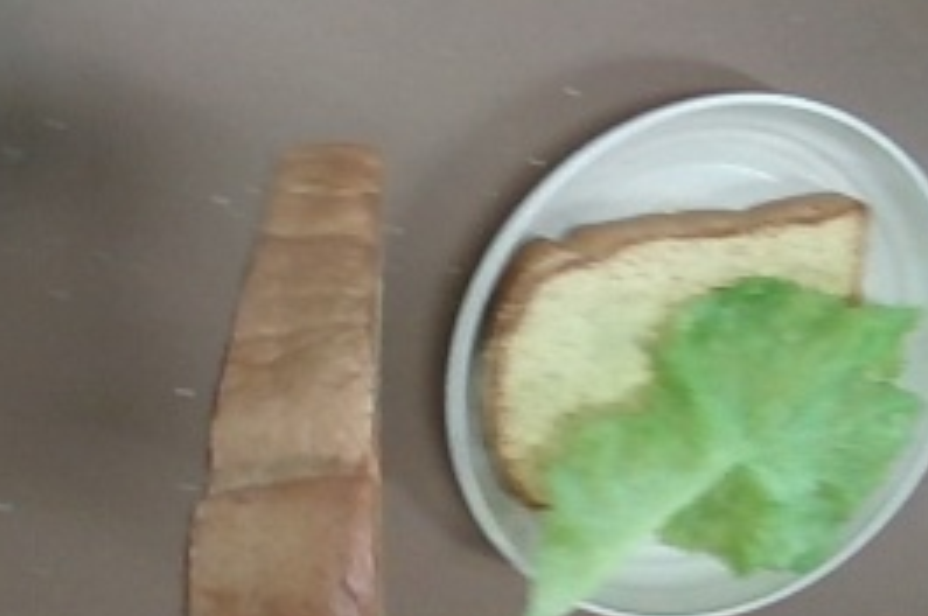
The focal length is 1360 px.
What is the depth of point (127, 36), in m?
0.422
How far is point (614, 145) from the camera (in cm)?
45.5
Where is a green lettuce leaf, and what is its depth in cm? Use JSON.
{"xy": [772, 418], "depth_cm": 46.1}
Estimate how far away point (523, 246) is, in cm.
46.0
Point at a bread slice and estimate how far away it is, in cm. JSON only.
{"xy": [579, 306], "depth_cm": 45.8}
